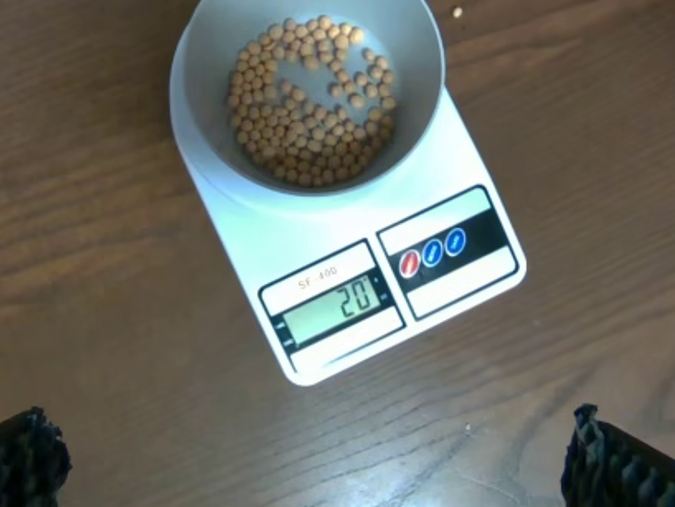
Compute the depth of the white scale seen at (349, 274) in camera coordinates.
30.0cm.
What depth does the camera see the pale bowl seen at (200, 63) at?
25.3cm.
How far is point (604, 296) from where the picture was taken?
32.8cm.
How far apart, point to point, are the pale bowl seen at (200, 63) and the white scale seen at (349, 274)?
13.3cm.
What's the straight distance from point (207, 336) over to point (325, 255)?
8.6cm.
